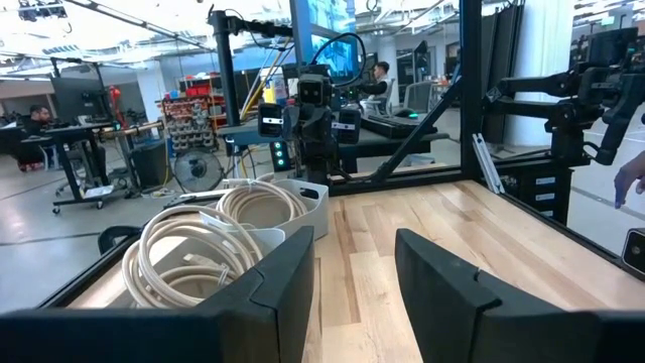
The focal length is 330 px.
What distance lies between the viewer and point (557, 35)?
8.708 ft

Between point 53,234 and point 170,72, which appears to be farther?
point 170,72

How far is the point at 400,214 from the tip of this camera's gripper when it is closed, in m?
0.446

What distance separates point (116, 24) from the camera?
385.2cm

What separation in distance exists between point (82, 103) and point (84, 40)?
1.254m

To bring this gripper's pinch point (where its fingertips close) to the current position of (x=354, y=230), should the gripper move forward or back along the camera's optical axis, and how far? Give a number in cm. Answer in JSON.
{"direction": "forward", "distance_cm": 39.8}

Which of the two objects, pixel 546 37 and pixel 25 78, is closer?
pixel 546 37

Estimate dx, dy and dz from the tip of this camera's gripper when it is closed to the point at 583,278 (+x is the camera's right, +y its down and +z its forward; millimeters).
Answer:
(263, 81, 233)

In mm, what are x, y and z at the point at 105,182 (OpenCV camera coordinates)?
(-2291, -24, 3369)

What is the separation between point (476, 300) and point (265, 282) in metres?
0.042

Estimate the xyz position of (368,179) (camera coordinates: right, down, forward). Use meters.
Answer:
(0.091, -0.009, 0.695)

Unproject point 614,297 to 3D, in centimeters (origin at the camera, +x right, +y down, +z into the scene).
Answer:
(27.7, 10.9, 31.0)

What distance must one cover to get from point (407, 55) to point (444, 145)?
3159 mm

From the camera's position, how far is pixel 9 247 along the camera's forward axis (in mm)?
2592

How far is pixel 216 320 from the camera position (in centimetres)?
3.6

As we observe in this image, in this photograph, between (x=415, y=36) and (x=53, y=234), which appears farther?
(x=415, y=36)

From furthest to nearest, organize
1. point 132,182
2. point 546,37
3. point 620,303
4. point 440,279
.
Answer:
point 132,182, point 546,37, point 620,303, point 440,279

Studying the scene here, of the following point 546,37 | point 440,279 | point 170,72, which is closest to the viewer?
point 440,279

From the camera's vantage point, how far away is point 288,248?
3.50 inches

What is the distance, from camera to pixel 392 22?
3577mm

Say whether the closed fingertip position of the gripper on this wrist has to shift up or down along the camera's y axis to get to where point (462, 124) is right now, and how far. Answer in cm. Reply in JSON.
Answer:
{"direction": "up", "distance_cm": 14.4}

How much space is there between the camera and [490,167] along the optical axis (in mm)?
653

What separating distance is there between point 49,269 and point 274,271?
283.5 cm

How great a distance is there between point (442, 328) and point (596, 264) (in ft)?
1.331

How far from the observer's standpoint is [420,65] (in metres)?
3.572

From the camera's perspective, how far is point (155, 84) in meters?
4.118

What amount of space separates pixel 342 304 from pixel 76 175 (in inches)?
151.29
